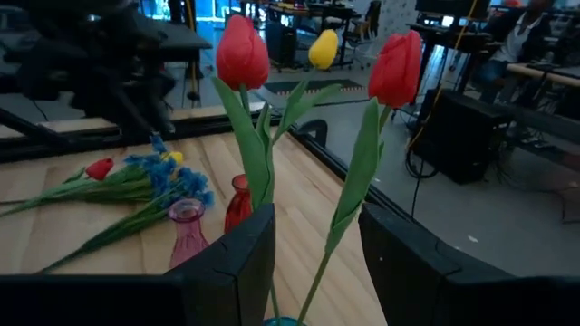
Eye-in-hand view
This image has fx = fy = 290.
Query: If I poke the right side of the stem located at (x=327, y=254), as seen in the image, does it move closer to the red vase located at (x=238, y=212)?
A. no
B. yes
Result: B
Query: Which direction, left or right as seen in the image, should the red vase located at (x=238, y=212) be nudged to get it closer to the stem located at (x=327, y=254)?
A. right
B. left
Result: A
